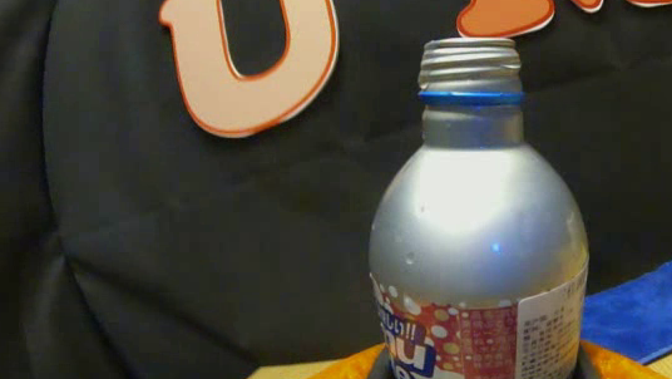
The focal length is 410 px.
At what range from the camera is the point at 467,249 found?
3.25 inches

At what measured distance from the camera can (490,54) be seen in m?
0.083

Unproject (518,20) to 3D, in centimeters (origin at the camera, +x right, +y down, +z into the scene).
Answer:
(18.5, -21.0, 36.4)

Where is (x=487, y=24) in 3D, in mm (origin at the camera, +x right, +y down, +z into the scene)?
(151, -203, 375)

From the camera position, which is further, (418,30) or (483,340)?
(418,30)

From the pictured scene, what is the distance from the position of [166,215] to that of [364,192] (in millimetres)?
302

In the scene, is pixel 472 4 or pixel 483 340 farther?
pixel 472 4

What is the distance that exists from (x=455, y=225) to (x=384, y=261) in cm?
2.3

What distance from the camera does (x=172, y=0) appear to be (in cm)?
51.0

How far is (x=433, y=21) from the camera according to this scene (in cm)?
39.7

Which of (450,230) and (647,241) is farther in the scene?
(647,241)

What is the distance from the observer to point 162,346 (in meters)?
0.578

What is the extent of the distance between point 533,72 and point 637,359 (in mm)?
345

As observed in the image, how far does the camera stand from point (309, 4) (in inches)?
17.14

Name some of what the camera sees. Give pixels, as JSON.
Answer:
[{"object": "water bottle", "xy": [477, 275]}]

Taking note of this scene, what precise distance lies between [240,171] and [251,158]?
0.025m

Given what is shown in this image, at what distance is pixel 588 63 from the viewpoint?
0.354m

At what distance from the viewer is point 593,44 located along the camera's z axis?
348mm
